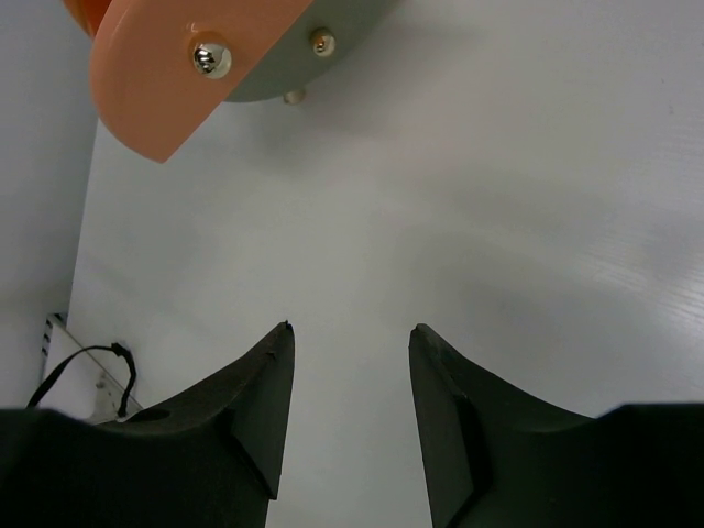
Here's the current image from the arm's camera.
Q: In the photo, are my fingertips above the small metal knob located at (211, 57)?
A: No.
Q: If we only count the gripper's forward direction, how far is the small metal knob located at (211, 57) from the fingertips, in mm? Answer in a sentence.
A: The gripper's remaining advance to be level with the small metal knob located at (211, 57) is 151 mm.
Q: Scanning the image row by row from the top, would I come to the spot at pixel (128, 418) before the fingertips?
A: No.
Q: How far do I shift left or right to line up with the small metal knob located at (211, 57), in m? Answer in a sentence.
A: The off-center distance of the small metal knob located at (211, 57) from the gripper centerline is 0.07 m left.
